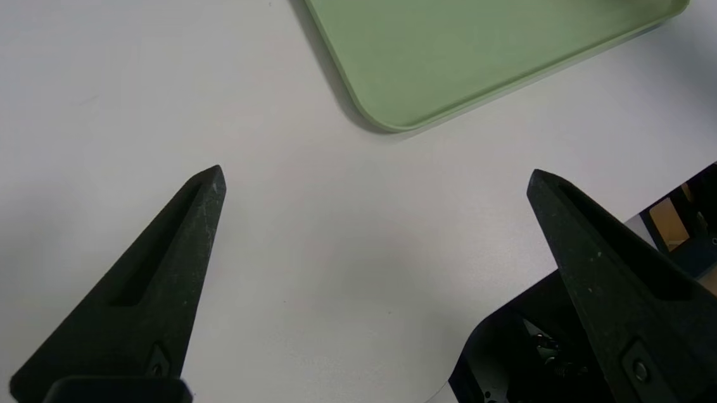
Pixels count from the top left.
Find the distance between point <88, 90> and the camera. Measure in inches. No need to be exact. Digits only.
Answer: 9
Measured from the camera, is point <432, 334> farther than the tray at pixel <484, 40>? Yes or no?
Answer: No
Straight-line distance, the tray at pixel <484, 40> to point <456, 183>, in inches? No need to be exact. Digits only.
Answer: 5
